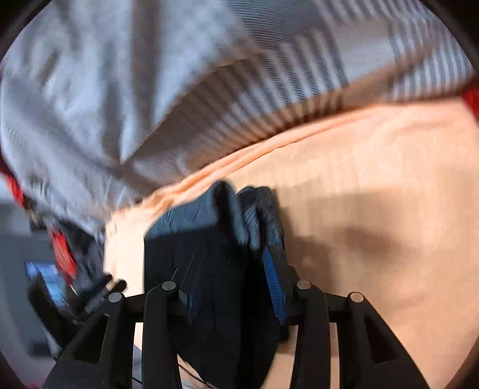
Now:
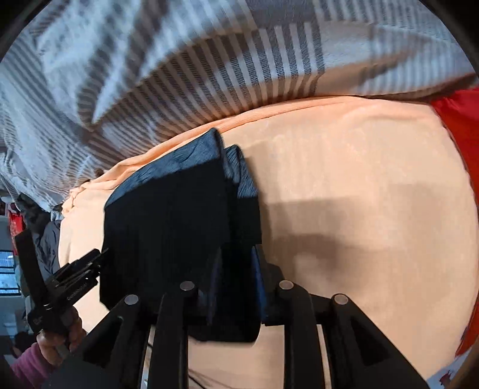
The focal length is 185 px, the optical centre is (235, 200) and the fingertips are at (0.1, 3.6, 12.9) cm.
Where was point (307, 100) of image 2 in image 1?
[336, 117]
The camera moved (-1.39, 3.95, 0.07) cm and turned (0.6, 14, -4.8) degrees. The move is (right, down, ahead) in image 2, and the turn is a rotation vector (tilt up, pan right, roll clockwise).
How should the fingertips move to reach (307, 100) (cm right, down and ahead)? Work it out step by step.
Match in image 1: (336, 117)
Lens distortion: too large to triangulate
Estimated depth ≈ 18.7 cm
Right of the camera ≈ 8.7 cm
Down from the camera ≈ -12.1 cm
From the fingertips = (right, down, depth) - fingertips = (8.7, -12.1, 18.7) - (0.1, 3.6, 12.9) = (8.6, -15.7, 5.8) cm
Between the fingers? no
